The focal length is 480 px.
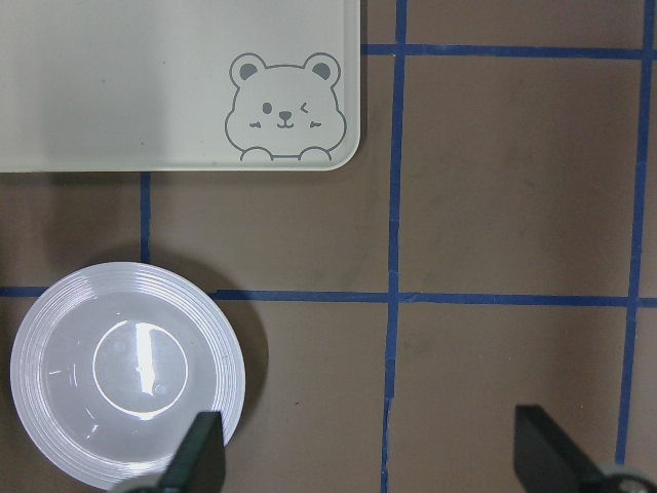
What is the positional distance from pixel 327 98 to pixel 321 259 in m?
0.155

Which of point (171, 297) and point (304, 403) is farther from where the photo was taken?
point (304, 403)

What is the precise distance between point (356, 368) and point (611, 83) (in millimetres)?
368

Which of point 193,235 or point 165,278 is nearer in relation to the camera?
point 165,278

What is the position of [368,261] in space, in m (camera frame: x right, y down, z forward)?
(0.037, 0.015, 0.469)

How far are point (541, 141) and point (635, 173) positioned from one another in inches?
3.84

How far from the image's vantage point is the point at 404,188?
463mm

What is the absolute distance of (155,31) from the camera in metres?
0.451

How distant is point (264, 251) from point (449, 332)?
0.655 feet

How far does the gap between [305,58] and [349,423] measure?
36.1cm

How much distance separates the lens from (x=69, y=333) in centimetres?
45.6

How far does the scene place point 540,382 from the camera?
477 millimetres

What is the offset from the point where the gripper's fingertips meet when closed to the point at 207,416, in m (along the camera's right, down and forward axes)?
(-0.048, -0.008, -0.020)

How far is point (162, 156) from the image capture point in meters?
0.461

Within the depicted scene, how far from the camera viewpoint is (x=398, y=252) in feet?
1.535

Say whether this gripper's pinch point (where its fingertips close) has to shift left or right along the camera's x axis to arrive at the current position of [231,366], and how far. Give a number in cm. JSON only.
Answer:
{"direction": "left", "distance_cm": 10.5}

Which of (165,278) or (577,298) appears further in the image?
(577,298)

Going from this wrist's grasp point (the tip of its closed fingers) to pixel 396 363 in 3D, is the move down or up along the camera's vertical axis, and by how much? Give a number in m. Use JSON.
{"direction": "down", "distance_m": 0.059}

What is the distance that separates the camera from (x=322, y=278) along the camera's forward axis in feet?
1.544

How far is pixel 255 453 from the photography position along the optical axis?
1.592 ft

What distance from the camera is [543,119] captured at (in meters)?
0.457

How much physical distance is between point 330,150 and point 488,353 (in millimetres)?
254

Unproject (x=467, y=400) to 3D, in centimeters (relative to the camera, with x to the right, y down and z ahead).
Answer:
(13.7, 15.4, 47.9)

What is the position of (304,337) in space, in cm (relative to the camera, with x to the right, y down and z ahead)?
(-2.6, 9.0, 47.5)

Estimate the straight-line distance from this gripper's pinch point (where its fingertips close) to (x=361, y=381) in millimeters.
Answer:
328
